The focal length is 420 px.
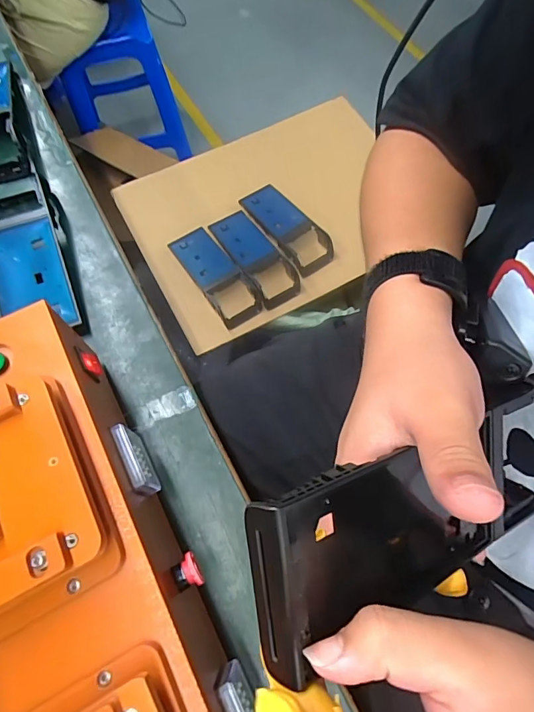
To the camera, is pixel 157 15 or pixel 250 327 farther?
pixel 157 15

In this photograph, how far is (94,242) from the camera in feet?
1.631

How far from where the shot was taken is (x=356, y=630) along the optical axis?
0.156 m

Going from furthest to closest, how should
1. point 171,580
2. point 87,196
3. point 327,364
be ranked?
point 87,196 → point 327,364 → point 171,580

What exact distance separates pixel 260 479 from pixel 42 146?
530mm

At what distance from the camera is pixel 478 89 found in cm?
26.0

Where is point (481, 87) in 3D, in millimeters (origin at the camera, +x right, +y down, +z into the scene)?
(133, -166, 258)

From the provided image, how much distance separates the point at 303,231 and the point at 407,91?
488 mm

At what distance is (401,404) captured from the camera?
0.597ft

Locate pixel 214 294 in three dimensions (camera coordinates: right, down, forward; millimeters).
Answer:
(-95, -110, 751)

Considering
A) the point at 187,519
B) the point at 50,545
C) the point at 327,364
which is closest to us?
the point at 50,545

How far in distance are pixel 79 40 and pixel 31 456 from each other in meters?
1.342

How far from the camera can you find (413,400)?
0.578ft

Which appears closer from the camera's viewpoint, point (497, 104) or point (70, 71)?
point (497, 104)

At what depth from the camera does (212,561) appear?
357mm

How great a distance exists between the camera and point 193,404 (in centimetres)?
41.2

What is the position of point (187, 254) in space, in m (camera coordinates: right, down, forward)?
(-0.149, -0.190, 0.786)

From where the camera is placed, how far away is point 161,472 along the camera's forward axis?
0.386 m

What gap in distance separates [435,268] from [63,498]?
0.250m

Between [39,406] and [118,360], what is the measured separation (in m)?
0.176

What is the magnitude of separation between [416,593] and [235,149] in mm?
930

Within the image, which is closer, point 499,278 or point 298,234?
point 499,278

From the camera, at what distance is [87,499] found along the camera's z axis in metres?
0.239
